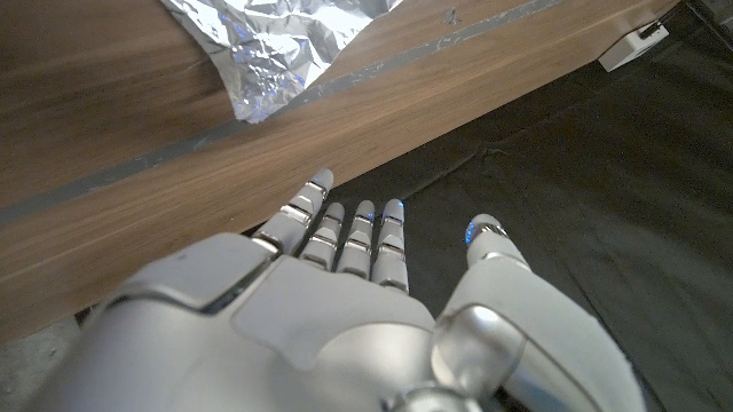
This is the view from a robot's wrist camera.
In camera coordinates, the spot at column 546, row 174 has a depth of 55.3 cm.
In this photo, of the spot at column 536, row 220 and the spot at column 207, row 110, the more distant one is the spot at column 536, row 220.
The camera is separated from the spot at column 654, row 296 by 51.0 cm.
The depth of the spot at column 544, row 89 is 61.5 cm.
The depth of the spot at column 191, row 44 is 15.5 cm.
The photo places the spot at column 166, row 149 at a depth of 21.2 cm.
